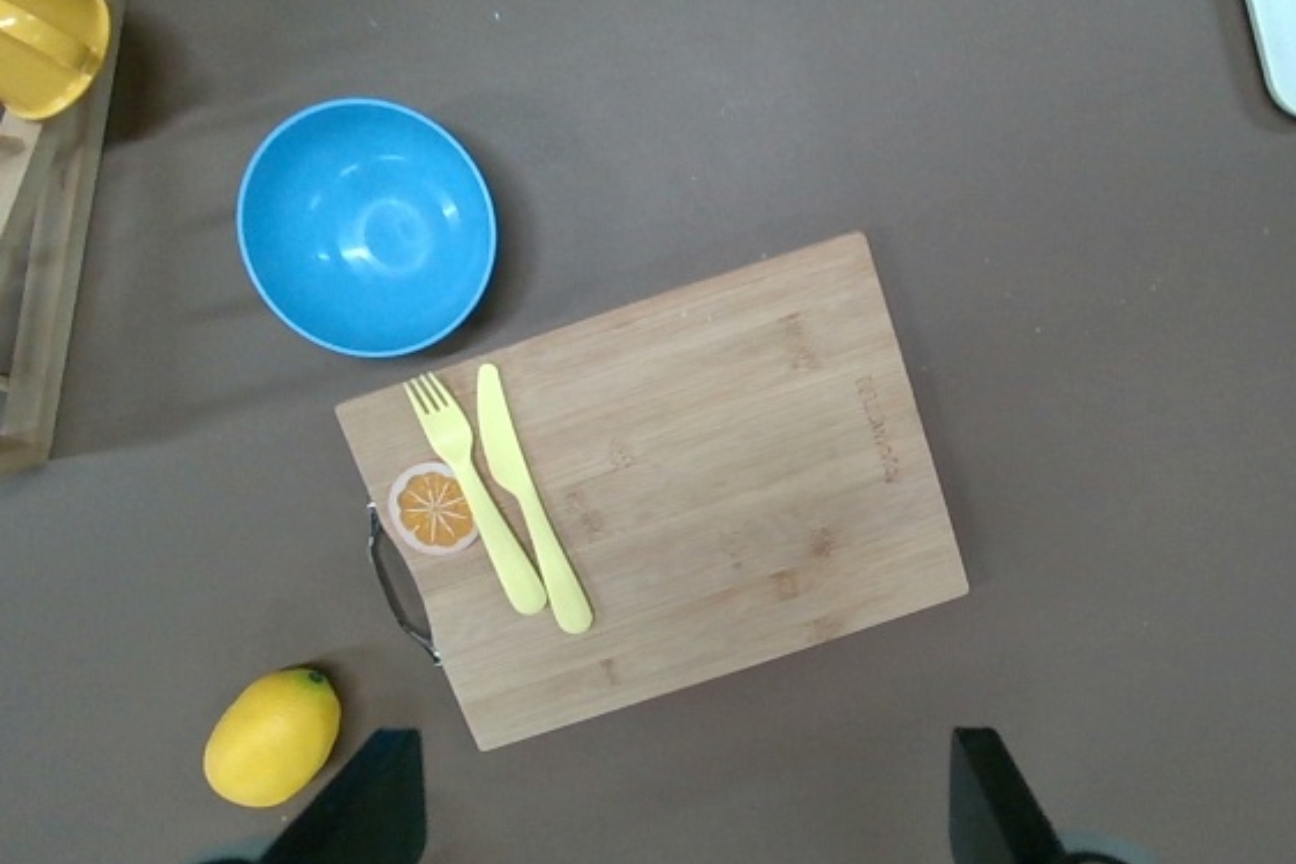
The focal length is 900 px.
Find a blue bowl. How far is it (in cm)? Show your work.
Pixel: (365, 222)
Opposite edges: (238, 228), (494, 228)
Span in the image = 494 − 238 = 256 px
True span ≈ 13.2 cm
Depth = focal length × true span ÷ span in the image = 900 × 13.2 ÷ 256 = 46.4 cm
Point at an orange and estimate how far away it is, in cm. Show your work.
Pixel: (427, 503)
Opposite edges: (408, 469), (450, 551)
Span in the image = √((450 − 408)² + (551 − 469)²) = 92 px
True span ≈ 5.5 cm
Depth = focal length × true span ÷ span in the image = 900 × 5.5 ÷ 92 = 53.8 cm
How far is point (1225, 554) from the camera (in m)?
0.58
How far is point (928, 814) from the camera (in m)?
0.60
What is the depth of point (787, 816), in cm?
59.7
